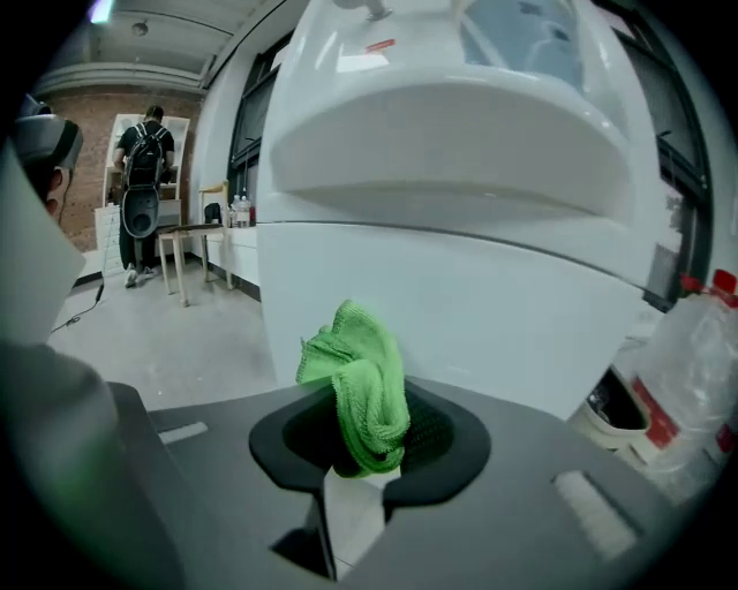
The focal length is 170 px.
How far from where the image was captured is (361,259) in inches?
3.80

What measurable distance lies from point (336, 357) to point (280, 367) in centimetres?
12.9

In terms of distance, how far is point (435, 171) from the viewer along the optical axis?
0.191ft

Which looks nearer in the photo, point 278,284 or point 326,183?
point 326,183

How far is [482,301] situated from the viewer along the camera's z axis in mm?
72

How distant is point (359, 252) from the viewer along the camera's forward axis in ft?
0.315

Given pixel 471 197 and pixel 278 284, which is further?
pixel 278 284

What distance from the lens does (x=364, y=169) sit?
0.071 meters

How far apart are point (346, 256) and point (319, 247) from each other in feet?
0.072

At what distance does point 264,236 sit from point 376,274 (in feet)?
0.375

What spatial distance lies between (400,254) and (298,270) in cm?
8.0

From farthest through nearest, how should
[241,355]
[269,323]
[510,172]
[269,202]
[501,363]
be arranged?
1. [241,355]
2. [269,323]
3. [269,202]
4. [501,363]
5. [510,172]

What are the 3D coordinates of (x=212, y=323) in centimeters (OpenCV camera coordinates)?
(-69.0, 15.6, 60.1)

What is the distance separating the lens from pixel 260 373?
0.422 m

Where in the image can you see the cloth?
[358,387]

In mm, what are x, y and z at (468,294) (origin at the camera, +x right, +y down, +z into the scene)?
(46, 3, 74)

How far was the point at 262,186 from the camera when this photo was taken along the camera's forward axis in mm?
125

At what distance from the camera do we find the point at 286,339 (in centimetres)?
16.0
